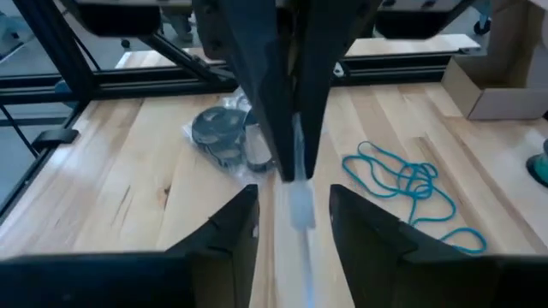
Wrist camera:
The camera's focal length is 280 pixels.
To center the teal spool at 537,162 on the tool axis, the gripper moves 31.2 cm right and 7.5 cm down.
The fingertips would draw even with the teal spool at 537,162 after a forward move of 21.6 cm.
